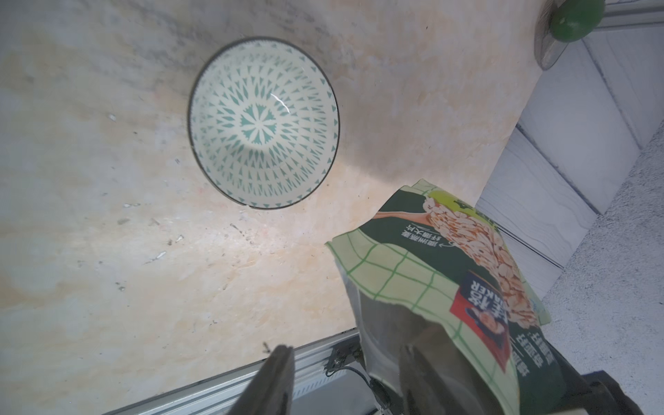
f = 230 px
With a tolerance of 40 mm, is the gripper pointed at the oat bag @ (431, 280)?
no
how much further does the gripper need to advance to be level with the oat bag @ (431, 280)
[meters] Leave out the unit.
0.044
